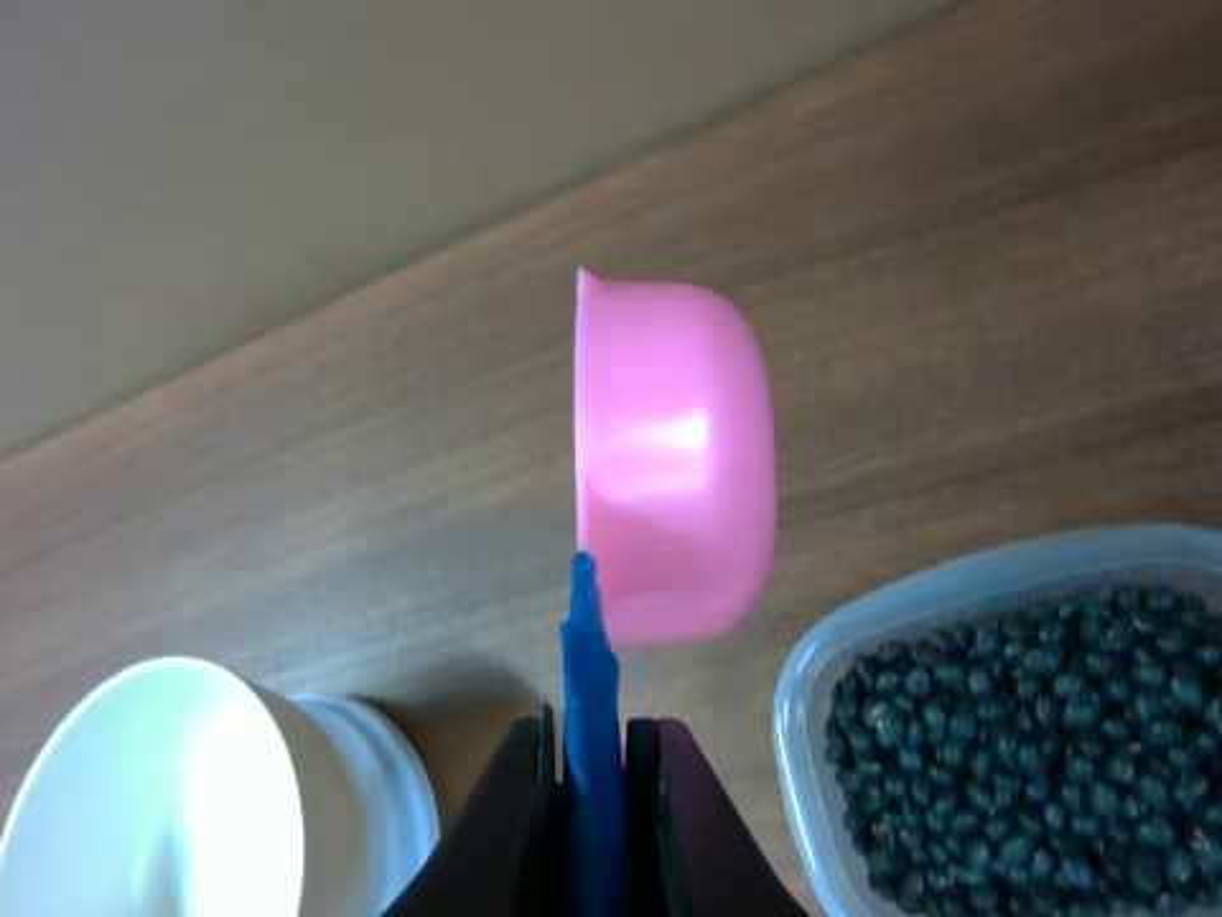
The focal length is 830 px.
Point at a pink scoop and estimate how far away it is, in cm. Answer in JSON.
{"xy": [675, 421], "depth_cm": 13.1}
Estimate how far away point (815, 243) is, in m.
0.408
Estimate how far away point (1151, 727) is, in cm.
24.6
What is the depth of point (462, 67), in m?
0.406
